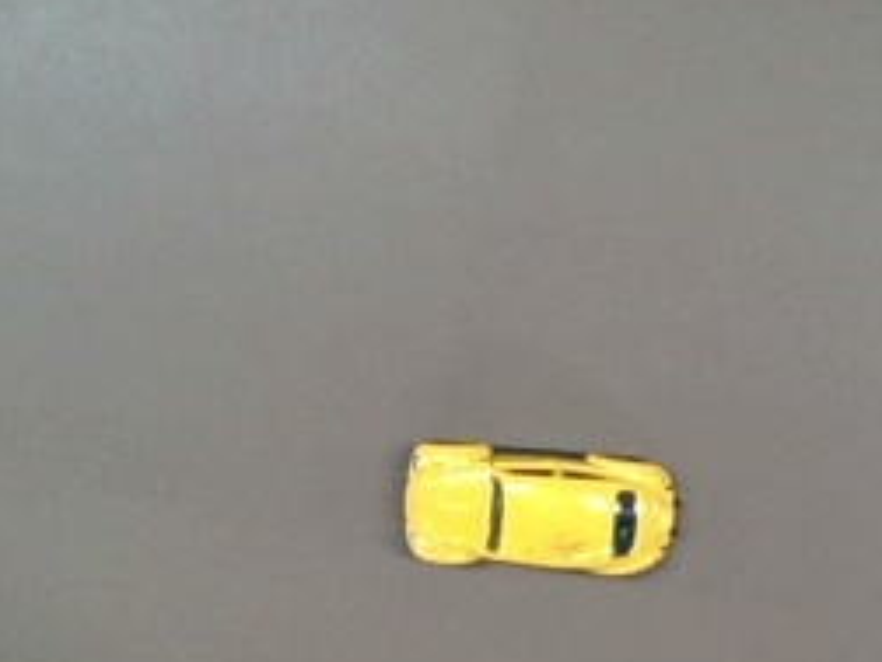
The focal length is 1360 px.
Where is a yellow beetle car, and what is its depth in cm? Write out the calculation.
Location: (561, 509)
Opposite edges: (406, 499), (675, 517)
Apparent size = sqrt((675 - 406)^2 + (517 - 499)^2) = 270 px
Physical size ≈ 10.5 cm
Distance = focal length * physical size / apparent size = 1360 * 10.5 / 270 = 52.9 cm
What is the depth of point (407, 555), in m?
0.557
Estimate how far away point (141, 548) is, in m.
0.558
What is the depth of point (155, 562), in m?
0.559
